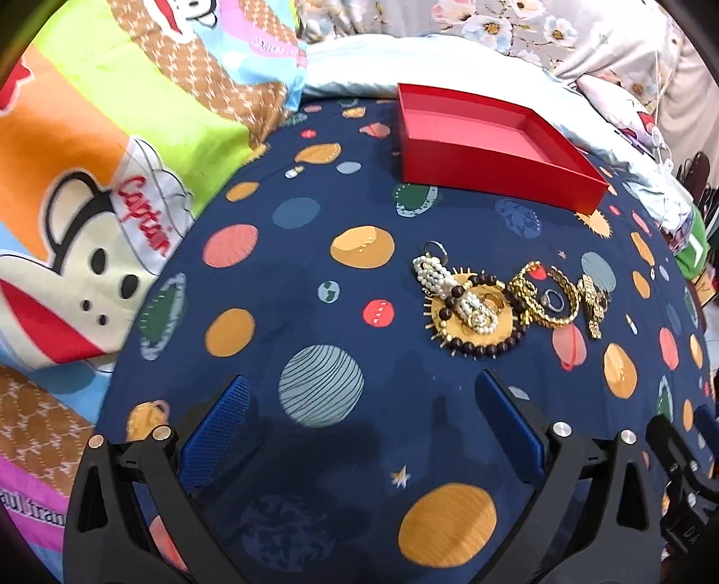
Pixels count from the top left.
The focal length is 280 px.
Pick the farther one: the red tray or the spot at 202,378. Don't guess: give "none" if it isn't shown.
The red tray.

